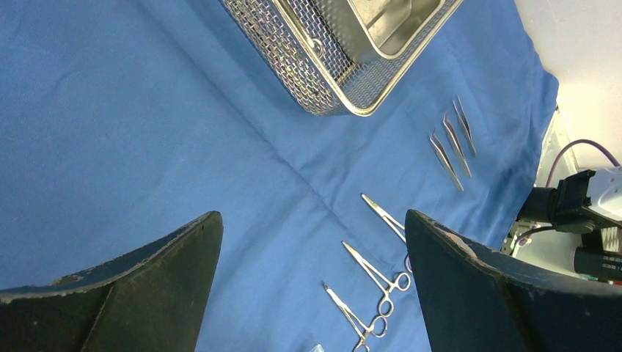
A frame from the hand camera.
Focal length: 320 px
(1) From the tips of the fingers, how far forward along the approach axis is the blue cloth near (158, 132)? (in centimeters) Just the number.
Solution: 9.7
(2) I want to know the distance between the gripper fingertips and the slim scissor-like instrument near (400, 284). (in centimeters) Just the number.
Solution: 29.6
(3) L/R offset to the blue cloth near (158, 132) from the tips? (in centimeters) Just the number. Use signs: + is right.
Solution: -11.6
